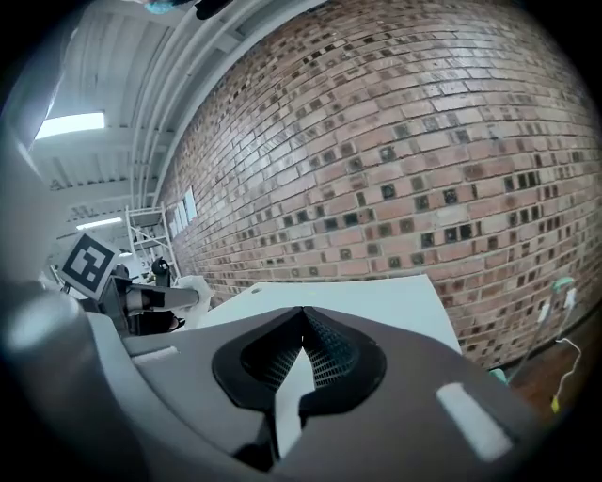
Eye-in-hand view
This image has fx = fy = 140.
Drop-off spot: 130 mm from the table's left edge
Check: the point at (x=204, y=286) nearer than 10 centimeters to camera? Yes or no? No
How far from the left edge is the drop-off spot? The drop-off spot is 130 mm from the table's left edge.
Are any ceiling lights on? Yes, there are lit ceiling lights at the left.
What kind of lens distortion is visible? Fisheye
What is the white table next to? A brick wall
